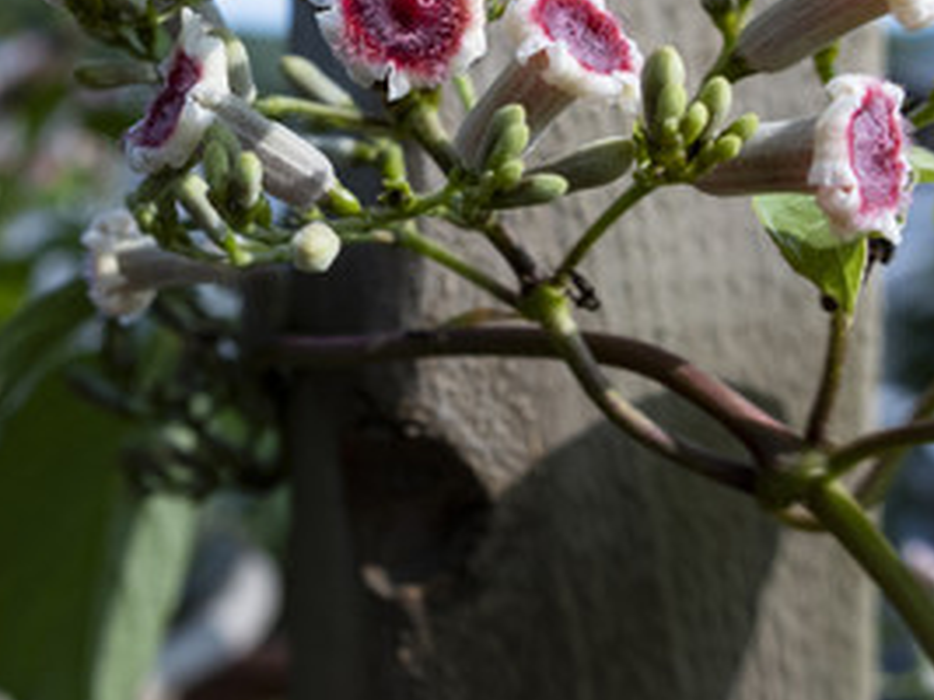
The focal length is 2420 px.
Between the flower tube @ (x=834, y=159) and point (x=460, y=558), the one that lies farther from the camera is point (x=460, y=558).
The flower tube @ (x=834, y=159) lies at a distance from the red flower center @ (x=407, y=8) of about 1in.
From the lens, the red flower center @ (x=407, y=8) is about 5in away.
